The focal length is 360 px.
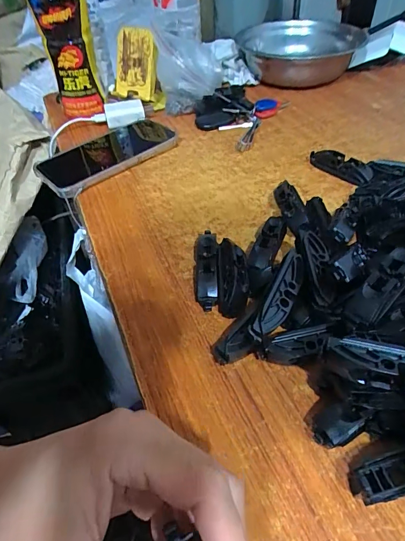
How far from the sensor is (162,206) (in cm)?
37.6

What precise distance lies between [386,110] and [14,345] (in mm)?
730

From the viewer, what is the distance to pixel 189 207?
1.224 feet

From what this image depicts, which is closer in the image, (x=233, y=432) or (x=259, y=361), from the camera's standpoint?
(x=233, y=432)

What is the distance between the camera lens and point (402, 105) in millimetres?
491

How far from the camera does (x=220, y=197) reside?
0.382 meters

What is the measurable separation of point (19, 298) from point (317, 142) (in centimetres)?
61.5

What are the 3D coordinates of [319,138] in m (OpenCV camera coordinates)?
(0.148, -0.167, 0.458)

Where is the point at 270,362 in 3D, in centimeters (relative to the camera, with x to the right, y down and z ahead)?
(4.7, 6.3, 24.6)

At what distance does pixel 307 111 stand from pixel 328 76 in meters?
0.093

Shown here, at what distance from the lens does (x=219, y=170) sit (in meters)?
0.415

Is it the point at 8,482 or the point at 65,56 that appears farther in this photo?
the point at 65,56

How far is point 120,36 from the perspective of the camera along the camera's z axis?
0.528 metres

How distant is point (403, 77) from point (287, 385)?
0.558 m

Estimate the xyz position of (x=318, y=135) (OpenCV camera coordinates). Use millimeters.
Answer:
(148, -171, 460)

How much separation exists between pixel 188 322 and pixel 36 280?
0.597 m

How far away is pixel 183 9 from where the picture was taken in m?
0.530

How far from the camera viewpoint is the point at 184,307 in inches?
11.11

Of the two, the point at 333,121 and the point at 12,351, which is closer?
the point at 333,121

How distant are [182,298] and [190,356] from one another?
0.051 m

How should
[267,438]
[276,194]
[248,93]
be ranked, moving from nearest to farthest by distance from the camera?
1. [267,438]
2. [276,194]
3. [248,93]

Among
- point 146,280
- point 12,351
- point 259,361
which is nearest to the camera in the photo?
point 259,361

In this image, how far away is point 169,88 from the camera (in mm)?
520
